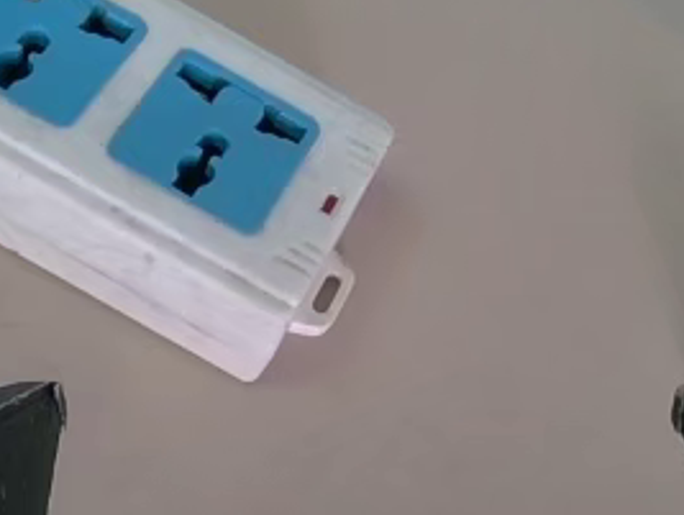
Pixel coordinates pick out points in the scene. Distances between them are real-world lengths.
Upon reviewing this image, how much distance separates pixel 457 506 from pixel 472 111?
11.8 cm

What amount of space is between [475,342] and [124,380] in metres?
0.089

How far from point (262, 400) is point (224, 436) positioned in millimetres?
13

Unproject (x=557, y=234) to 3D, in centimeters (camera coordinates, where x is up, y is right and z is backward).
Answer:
(0.6, 5.9, -28.3)

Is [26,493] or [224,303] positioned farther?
[224,303]

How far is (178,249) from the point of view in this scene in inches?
7.89

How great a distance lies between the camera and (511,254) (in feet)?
0.896

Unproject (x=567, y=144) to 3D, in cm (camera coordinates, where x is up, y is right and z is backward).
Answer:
(3.3, 6.6, -30.2)

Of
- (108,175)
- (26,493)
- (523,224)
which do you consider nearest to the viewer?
(26,493)

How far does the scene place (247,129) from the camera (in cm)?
21.7

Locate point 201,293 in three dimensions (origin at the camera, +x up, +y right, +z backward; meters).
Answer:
(-0.007, -0.029, -0.206)

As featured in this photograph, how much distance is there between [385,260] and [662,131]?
115 mm

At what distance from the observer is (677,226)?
0.303 m

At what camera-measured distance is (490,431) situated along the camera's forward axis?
9.61 inches

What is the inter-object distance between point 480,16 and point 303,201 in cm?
12.8

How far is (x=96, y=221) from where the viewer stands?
201 mm

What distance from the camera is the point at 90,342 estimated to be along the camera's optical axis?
8.63 inches

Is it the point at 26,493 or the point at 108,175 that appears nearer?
the point at 26,493

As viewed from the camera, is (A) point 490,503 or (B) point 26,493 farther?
(A) point 490,503

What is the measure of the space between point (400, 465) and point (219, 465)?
43 mm

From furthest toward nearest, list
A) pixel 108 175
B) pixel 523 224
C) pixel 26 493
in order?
1. pixel 523 224
2. pixel 108 175
3. pixel 26 493

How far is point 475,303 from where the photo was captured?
0.855ft

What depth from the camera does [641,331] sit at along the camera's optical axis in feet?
0.912
